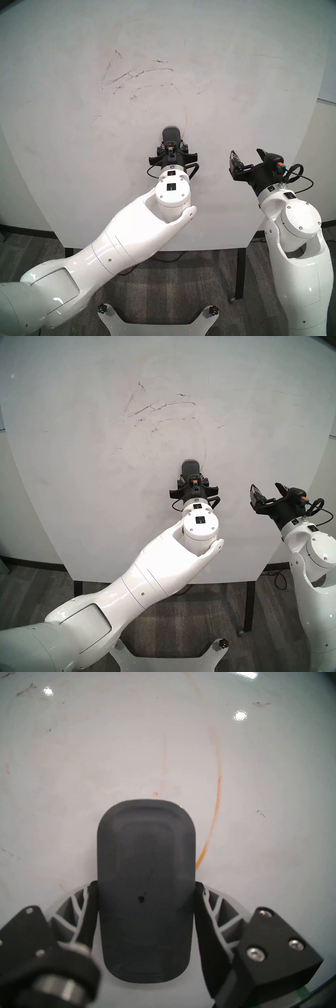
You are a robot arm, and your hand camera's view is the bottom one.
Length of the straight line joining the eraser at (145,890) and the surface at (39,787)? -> 0.105 meters
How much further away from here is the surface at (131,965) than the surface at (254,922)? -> 0.026 meters
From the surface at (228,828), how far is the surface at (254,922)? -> 0.076 meters
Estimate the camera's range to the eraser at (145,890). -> 0.092 meters
